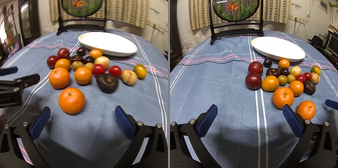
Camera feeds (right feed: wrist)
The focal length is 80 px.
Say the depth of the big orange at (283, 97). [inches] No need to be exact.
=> Maybe 5 inches.
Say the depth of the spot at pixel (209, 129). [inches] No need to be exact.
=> Maybe 5 inches.
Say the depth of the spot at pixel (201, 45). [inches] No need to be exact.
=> Maybe 15 inches.
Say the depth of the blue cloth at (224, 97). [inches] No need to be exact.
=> Maybe 7 inches.
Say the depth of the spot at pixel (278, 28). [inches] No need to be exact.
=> Maybe 37 inches.
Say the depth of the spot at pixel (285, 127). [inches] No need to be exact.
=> Maybe 5 inches.
